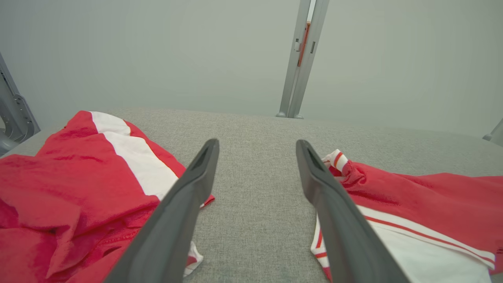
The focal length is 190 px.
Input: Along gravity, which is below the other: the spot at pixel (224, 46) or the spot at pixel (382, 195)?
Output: the spot at pixel (382, 195)
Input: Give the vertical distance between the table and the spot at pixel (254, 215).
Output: 0.0 in
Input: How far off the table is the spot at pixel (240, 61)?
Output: 1.3 in
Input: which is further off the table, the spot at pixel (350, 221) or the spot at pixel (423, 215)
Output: the spot at pixel (350, 221)
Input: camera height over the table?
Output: 7.4 in
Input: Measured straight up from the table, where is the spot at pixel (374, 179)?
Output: 1.4 in
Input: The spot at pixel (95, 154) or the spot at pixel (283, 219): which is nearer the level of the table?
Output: the spot at pixel (283, 219)
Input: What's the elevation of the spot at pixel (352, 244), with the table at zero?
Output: 5.2 in
